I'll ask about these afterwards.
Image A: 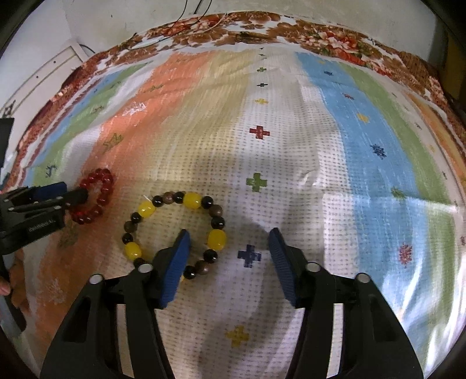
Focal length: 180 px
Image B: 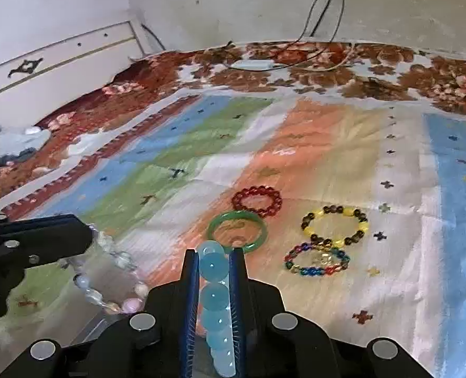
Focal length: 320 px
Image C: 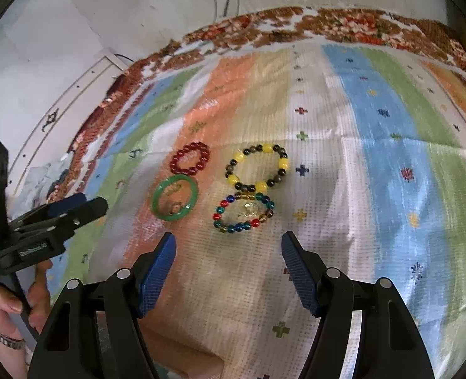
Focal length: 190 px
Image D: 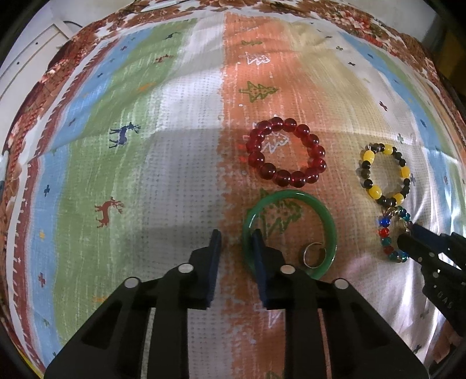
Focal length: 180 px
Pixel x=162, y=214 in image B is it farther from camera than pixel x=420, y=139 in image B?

No.

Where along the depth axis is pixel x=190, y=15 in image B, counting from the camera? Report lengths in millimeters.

Its depth is about 1199 millimetres.

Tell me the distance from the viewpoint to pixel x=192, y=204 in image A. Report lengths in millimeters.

I'd estimate 131 millimetres.

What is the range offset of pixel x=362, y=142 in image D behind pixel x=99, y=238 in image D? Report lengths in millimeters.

Around 36 millimetres, I think.

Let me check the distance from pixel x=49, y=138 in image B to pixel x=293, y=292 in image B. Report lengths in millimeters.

Around 747 millimetres.

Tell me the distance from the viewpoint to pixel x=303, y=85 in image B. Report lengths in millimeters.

Around 889 millimetres.

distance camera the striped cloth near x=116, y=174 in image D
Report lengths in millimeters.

Depth: 135 millimetres.

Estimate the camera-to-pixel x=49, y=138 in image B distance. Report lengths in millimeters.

That's 757 millimetres.

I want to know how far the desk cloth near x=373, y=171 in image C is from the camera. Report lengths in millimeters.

It's about 181 millimetres away.

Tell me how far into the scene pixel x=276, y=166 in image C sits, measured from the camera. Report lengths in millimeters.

234 millimetres from the camera.

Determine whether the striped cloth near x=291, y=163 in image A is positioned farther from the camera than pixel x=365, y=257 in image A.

Yes.

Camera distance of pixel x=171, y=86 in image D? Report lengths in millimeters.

It's 168 millimetres away.

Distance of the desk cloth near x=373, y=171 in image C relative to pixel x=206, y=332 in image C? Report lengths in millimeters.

I'd say 254 millimetres.

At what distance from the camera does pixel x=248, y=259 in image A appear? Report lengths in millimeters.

That's 111 millimetres.

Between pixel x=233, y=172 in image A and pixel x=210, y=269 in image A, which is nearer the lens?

Pixel x=210, y=269 in image A, I think.

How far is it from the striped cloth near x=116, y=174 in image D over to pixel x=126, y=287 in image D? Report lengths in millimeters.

Somewhere around 111 millimetres.

